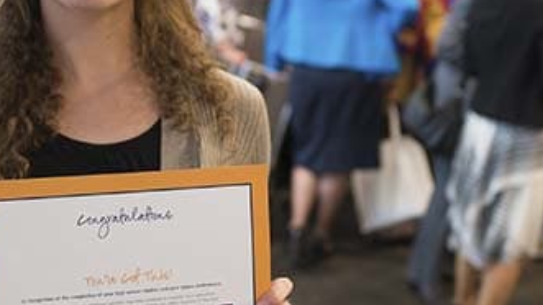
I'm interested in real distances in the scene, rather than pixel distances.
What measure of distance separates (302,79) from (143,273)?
111 inches

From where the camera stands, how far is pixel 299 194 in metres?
3.81

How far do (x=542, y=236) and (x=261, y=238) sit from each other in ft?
6.97

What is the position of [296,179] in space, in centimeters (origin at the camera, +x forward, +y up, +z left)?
(384, -12, -11)

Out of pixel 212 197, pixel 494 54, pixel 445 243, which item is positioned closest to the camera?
pixel 212 197

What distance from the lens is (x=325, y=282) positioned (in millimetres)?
3672

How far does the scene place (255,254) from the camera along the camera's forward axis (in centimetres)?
101

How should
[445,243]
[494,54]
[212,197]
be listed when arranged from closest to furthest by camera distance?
[212,197] → [494,54] → [445,243]

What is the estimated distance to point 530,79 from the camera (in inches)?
110

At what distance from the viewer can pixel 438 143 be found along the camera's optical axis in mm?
3163

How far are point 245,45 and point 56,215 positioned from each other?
4.02m

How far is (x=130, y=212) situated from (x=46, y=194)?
0.10m

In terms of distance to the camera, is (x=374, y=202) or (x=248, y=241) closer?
(x=248, y=241)

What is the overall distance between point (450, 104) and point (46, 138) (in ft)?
7.78

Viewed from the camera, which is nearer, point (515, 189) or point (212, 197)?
point (212, 197)

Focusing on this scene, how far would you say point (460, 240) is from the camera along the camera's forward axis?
3120 millimetres

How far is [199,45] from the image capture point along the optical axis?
3.85ft

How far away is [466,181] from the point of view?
9.83ft

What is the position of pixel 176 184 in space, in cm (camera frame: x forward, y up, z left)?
(96, -4, 11)

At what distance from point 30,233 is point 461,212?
2.33 metres

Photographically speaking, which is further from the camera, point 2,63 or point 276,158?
point 276,158

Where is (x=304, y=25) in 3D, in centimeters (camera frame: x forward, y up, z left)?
(367, 57, -15)

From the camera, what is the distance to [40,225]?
3.01ft
